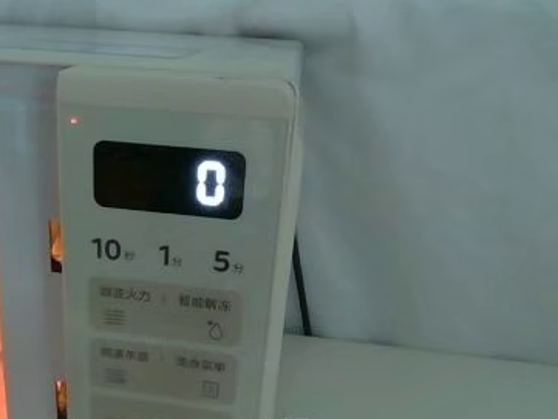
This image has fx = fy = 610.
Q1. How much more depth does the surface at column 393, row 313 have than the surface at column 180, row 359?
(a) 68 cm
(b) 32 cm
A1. (b) 32 cm

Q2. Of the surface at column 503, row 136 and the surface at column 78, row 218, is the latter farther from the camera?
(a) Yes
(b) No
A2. (b) No

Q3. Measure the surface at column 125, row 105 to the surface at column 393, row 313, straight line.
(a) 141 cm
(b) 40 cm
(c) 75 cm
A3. (b) 40 cm

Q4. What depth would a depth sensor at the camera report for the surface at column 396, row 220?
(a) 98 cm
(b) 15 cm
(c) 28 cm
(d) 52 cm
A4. (d) 52 cm

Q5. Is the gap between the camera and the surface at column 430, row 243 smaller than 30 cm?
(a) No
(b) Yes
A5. (a) No

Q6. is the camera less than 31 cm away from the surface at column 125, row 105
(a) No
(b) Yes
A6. (b) Yes

